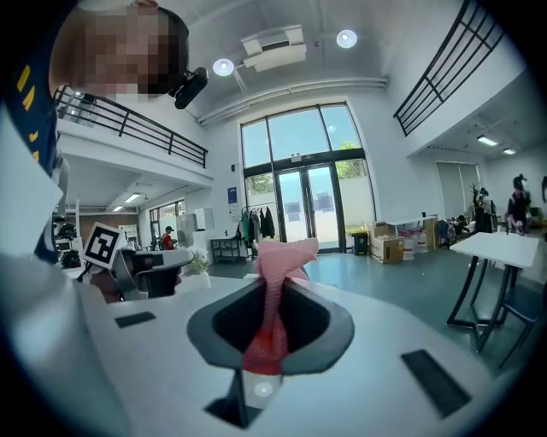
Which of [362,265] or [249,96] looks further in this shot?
[249,96]

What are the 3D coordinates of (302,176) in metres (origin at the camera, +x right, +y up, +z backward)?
(0.783, 1.085, -3.491)

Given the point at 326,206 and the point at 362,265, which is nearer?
the point at 362,265

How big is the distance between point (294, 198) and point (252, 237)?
156.9cm

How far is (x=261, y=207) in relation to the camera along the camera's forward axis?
11.398ft

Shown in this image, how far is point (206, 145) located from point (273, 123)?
241.7 cm

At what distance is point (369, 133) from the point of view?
2735 millimetres

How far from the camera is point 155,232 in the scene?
4.772 meters

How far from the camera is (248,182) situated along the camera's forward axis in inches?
151.11

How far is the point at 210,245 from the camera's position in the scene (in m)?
3.450

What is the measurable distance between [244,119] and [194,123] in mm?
1679

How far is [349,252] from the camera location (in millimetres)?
3120

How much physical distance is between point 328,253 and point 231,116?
5.360m

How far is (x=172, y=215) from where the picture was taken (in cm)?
445.9

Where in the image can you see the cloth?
(275,282)

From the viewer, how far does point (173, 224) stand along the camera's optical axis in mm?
4427

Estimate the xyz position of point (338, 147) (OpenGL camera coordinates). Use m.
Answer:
(1.836, 1.950, -3.230)

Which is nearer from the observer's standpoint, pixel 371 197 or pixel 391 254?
pixel 391 254
